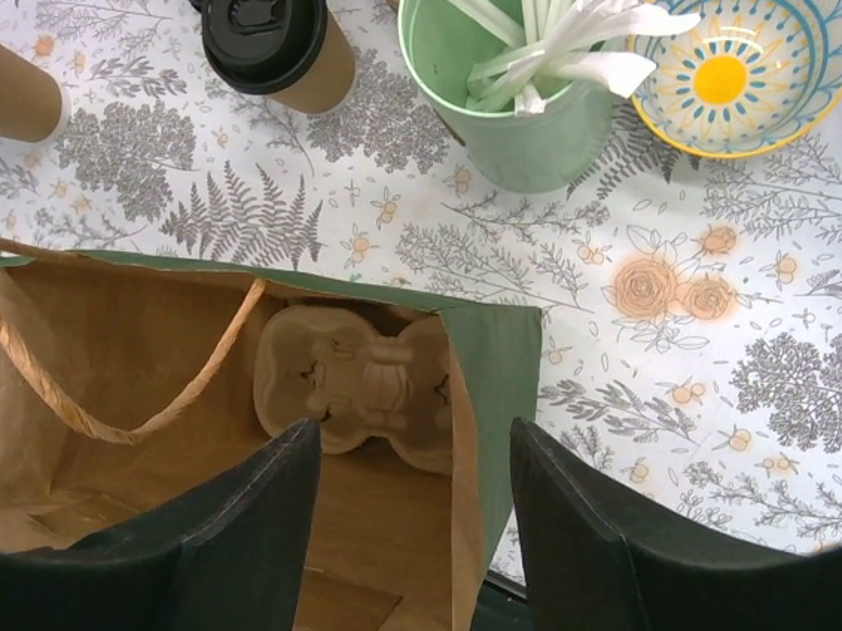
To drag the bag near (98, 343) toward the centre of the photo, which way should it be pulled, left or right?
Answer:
right
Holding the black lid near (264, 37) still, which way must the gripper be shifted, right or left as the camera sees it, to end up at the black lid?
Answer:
left
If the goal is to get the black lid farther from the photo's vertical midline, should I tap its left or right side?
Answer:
right
